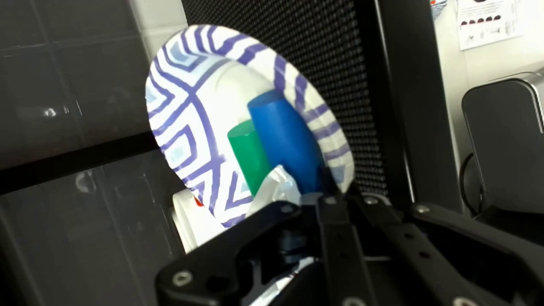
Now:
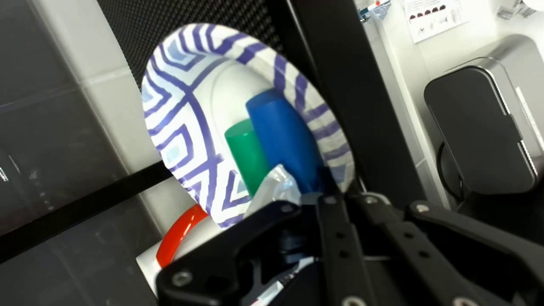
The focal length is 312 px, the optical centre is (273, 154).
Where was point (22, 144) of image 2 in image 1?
[83, 79]
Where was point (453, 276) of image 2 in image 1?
on the gripper
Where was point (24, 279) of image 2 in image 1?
[68, 199]
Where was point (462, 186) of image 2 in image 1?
[482, 199]
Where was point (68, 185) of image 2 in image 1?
[116, 124]
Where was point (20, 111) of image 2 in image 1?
[86, 49]
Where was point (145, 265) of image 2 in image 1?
[181, 202]
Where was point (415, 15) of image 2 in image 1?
[467, 22]
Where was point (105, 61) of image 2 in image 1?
[166, 15]
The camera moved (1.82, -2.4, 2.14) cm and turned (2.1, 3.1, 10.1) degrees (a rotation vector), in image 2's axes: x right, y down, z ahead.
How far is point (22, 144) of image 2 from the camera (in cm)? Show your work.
Same point in image 1: (83, 79)
Lens distortion: small
With the camera's turn undone = (83, 79) rotated by (-2.1, -3.1, -10.1) degrees = (51, 125)
Disparity in x = 51 − 22 = 29 px
Pixels from centre = 51 − 273 = -222 px
Depth = (focal length × move right − pixels from centre × move ahead) ÷ disparity = (312 × 1.82 − (-222) × 2.14) ÷ 29 = (567.84 − (-475.08)) ÷ 29 = 1042.92 ÷ 29 = 36.0 cm
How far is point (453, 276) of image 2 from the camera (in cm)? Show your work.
Same point in image 1: it moves with the camera, so can't triangulate
Depth ≈ 7.7 cm
